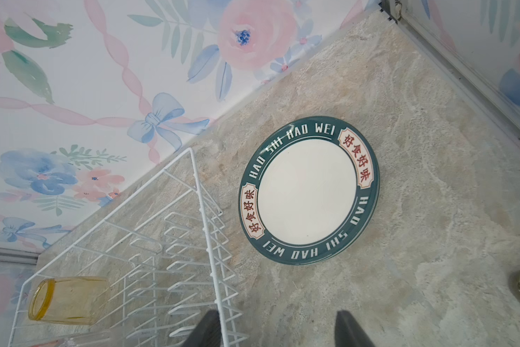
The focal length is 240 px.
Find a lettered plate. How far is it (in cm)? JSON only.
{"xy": [310, 180], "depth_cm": 33.8}
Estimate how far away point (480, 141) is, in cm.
26.2
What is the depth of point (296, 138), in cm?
36.1
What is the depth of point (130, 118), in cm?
49.5
